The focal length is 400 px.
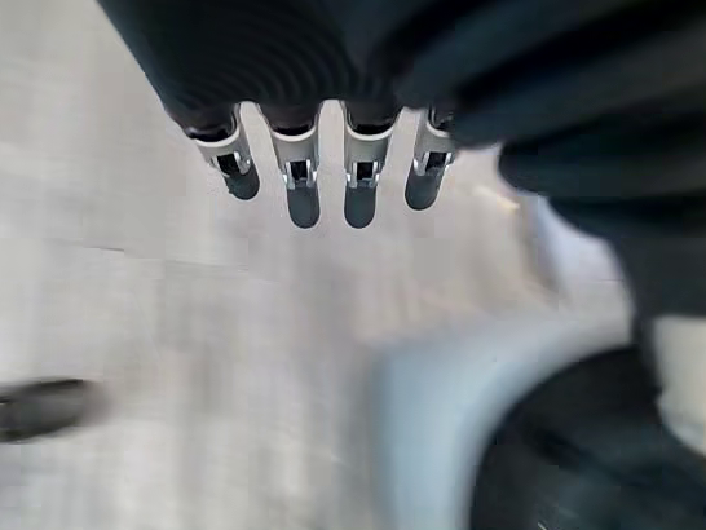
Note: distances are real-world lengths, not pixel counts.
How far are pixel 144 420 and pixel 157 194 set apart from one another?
29.3 centimetres

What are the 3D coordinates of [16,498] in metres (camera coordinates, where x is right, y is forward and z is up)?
(-0.359, 0.409, -0.249)

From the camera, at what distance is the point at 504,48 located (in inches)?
2.32

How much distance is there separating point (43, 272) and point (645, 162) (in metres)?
0.573

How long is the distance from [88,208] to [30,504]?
34.1cm

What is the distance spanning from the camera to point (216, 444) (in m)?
0.505

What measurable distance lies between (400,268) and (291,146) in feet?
1.805

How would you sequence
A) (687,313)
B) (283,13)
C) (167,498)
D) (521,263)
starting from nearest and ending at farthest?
(283,13)
(687,313)
(167,498)
(521,263)

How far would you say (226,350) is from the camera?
1.765 feet

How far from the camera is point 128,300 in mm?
500

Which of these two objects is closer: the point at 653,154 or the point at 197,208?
the point at 653,154

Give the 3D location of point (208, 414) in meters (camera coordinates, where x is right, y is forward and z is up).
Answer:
(-0.186, 0.509, -0.193)

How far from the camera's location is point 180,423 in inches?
19.40

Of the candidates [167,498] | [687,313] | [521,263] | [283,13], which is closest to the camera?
[283,13]

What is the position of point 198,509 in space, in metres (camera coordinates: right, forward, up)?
(-0.189, 0.479, -0.300)

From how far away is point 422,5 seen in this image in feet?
0.189

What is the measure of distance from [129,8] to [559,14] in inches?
2.44

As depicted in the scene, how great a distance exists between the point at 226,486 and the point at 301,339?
0.694ft

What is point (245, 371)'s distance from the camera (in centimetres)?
54.2

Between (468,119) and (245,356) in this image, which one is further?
(245,356)

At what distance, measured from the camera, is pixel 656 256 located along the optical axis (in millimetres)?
158

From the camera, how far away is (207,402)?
51.2 centimetres

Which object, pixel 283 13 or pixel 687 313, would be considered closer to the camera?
pixel 283 13
